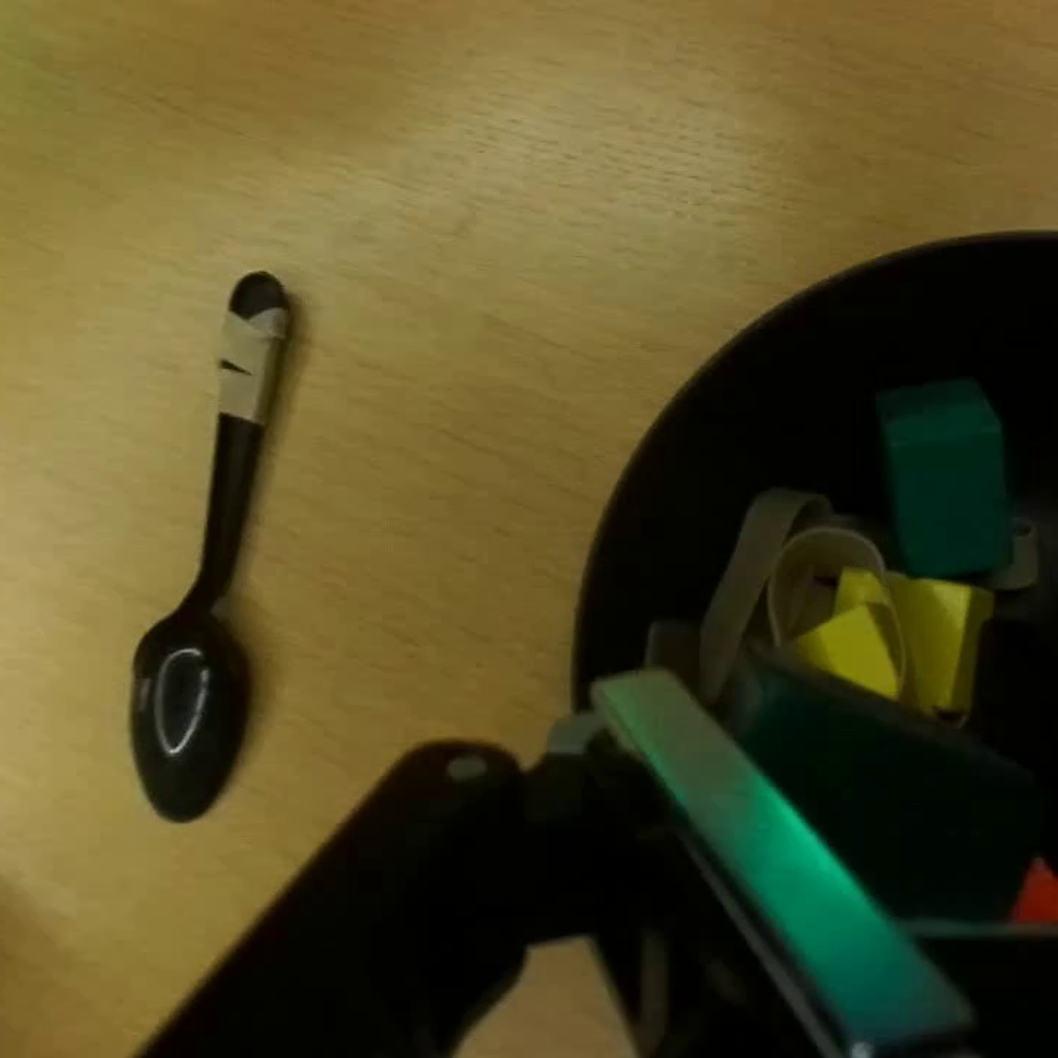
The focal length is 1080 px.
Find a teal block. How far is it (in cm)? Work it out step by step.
Pixel: (944, 445)
Edge pixels: (935, 384), (959, 575)
Size in the image = √((959 − 935)² + (575 − 384)²) = 193 px
Physical size ≈ 4.3 cm
Depth = focal length × physical size / size in the image = 1080 × 4.3 / 193 = 24.1 cm
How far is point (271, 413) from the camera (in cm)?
31.7
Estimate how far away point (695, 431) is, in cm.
22.3
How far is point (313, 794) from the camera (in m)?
0.292
